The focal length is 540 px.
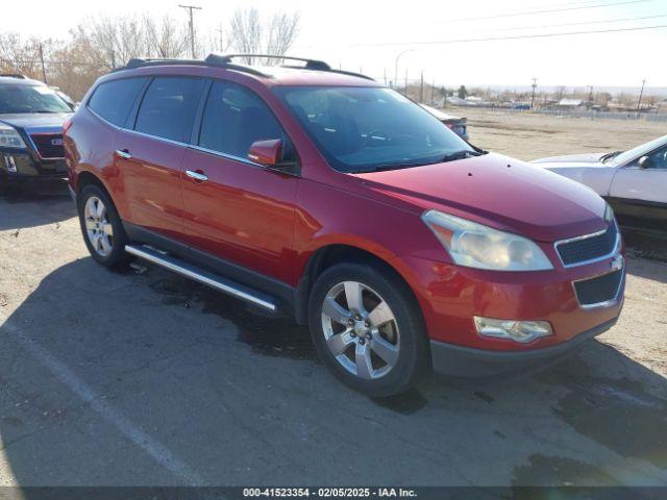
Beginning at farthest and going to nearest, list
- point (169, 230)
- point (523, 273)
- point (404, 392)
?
point (169, 230) > point (404, 392) > point (523, 273)

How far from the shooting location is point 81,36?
1323 inches

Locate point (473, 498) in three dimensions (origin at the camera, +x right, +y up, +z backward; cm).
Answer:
(65, -116, -250)

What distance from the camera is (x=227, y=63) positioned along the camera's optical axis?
13.8 feet

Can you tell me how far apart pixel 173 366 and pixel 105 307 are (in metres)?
1.25

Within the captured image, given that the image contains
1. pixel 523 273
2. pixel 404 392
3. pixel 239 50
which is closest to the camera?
pixel 523 273

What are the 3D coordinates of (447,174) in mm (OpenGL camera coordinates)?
(724, 479, -3408)

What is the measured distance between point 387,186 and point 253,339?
164 centimetres

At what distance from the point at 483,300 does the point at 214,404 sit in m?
1.67

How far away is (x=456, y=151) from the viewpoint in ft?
13.3

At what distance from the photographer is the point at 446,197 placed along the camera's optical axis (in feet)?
9.85

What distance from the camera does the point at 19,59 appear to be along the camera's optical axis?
89.1 ft

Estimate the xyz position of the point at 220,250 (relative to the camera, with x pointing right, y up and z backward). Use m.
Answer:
(-0.84, 0.00, -4.01)

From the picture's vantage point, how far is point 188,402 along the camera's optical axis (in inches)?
126

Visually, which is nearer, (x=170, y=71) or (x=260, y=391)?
(x=260, y=391)

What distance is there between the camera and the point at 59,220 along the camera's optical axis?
284 inches

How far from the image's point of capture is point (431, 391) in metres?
3.38

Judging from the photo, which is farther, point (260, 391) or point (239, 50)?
point (239, 50)

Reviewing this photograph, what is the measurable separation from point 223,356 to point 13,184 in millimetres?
7560

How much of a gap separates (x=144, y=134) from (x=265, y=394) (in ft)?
8.42

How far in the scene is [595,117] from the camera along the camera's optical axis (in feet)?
171

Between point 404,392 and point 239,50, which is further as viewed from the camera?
point 239,50

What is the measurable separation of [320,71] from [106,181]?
7.31 feet
